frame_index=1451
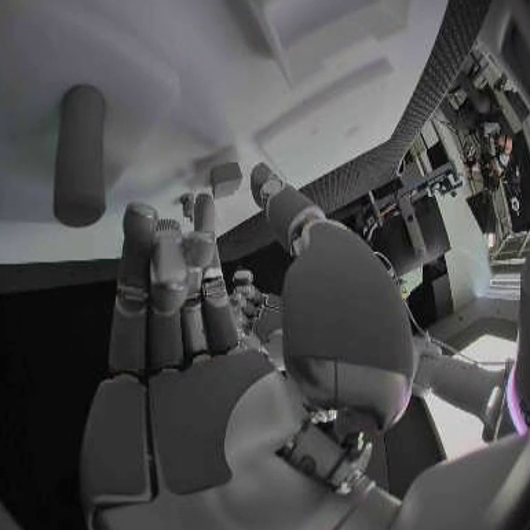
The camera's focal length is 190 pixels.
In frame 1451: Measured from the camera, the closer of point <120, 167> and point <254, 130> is point <120, 167>.
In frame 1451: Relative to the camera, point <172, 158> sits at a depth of 0.105 m.
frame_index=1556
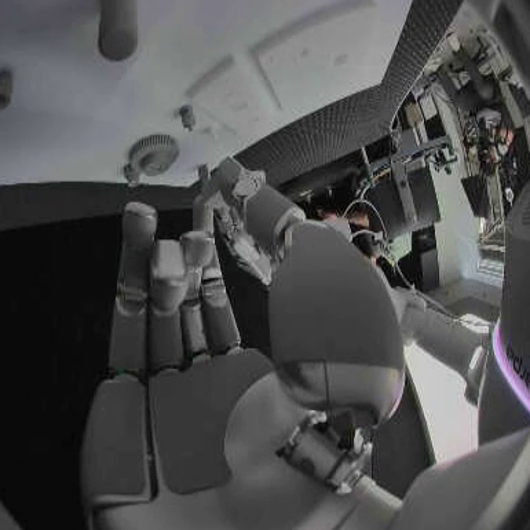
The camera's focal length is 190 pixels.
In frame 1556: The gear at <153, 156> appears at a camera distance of 0.165 m.
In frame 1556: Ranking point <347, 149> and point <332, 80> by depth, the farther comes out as point <347, 149>.
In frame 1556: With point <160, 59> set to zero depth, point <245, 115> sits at 0.108 m.
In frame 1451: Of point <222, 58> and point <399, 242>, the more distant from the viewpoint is point <399, 242>.
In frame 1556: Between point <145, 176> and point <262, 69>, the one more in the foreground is point <262, 69>.
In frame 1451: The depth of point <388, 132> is 0.190 m.
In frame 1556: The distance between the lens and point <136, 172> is 0.180 m.
